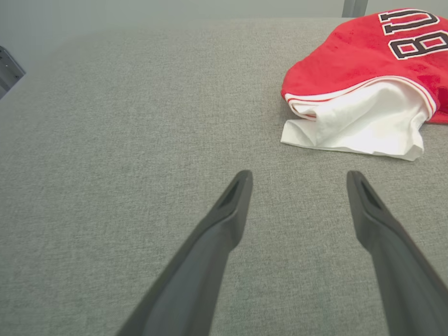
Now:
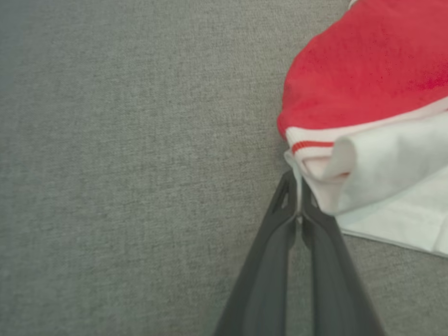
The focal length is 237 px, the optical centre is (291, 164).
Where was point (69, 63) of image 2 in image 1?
[174, 76]
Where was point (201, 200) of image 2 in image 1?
[239, 128]
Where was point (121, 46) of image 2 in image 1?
[200, 70]
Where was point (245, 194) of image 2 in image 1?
[260, 127]
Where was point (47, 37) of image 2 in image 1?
[160, 66]
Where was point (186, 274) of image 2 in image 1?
[231, 154]
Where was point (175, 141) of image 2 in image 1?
[228, 106]
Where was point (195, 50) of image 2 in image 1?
[238, 73]
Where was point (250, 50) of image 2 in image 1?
[266, 73]
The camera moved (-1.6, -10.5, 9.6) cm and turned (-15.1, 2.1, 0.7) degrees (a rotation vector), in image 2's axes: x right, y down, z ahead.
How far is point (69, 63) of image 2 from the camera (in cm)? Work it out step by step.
Same point in image 1: (174, 76)
Lens distortion: too large to triangulate
Depth by eye ≈ 12.9 cm
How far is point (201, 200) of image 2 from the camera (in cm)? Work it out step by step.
Same point in image 1: (239, 128)
Lens distortion: small
Without the rotation = (239, 128) rotated by (15.1, -2.1, -0.7) degrees = (224, 60)
Shift in y = 60 - 200 = -140 px
Pixels from centre = 60 - 164 = -104 px
Depth = (focal length × move down - pixels from centre × move ahead) / shift = (237 × (-10.5) - (-104) × 9.6) / (-140) = (-2488.5 - (-998.4)) / (-140) = -1490.1 / (-140) = 10.6 cm
